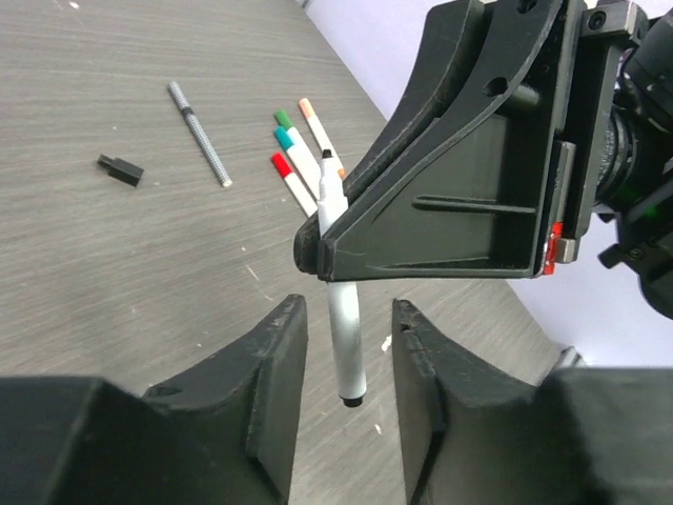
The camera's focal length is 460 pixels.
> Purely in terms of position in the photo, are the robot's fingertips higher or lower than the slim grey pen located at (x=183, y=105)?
Lower
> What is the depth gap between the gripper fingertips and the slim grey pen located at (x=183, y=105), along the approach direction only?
320 millimeters
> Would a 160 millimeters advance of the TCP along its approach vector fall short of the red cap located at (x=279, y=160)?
Yes
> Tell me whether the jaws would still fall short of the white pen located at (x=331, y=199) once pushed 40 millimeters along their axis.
No
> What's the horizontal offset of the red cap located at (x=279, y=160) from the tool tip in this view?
Left by 79 millimeters
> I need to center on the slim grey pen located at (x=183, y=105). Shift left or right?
Left
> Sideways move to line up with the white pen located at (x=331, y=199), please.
Left by 5 millimeters
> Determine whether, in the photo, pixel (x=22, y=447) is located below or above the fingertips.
Below
